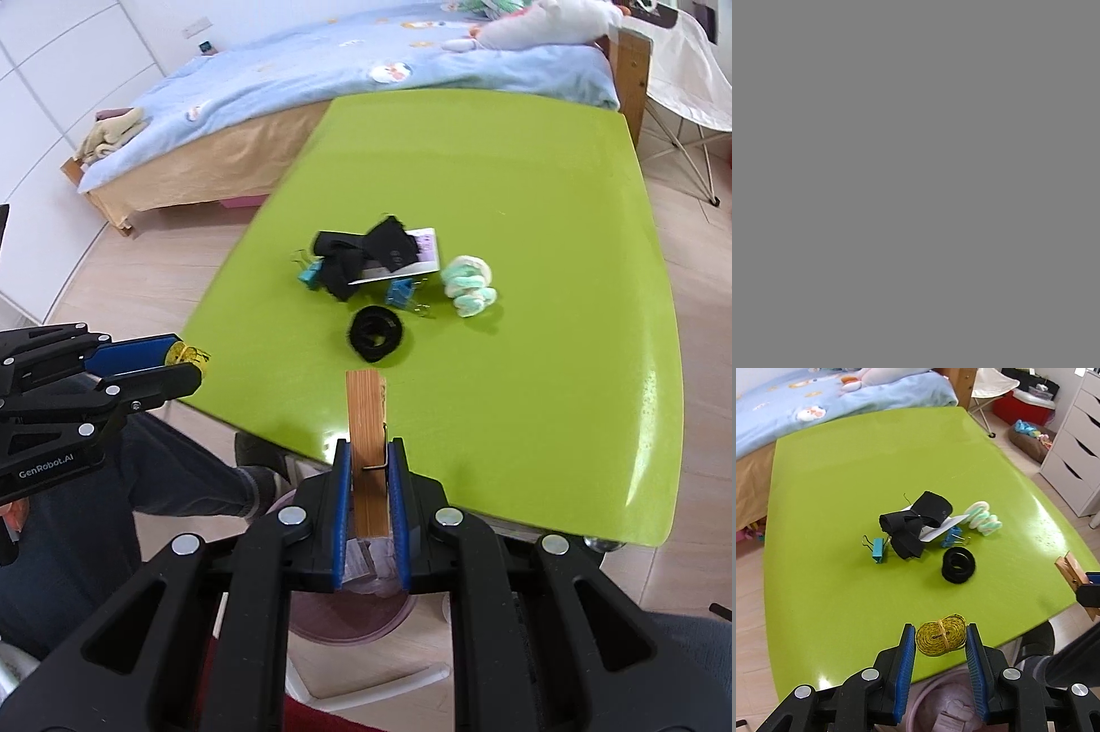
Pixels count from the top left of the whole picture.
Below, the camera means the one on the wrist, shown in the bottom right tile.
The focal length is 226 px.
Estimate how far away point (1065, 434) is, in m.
0.796
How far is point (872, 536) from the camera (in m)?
0.259
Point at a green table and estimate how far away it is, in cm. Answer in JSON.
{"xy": [850, 476], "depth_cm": 31.1}
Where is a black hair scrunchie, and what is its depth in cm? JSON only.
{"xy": [958, 565], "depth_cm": 24.8}
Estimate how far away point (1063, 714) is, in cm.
6.1
